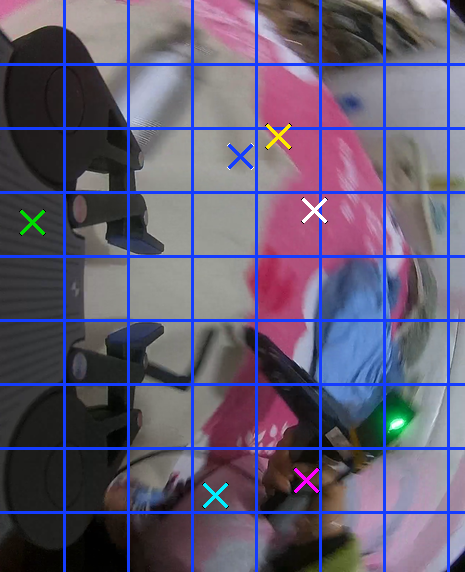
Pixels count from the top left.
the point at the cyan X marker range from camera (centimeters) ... 26
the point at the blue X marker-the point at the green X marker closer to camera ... point at the green X marker
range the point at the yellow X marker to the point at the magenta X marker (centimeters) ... 42
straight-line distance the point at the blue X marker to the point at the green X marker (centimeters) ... 28
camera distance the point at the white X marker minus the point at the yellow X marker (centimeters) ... 6
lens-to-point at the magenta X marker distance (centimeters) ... 18
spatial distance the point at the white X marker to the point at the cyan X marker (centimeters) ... 44
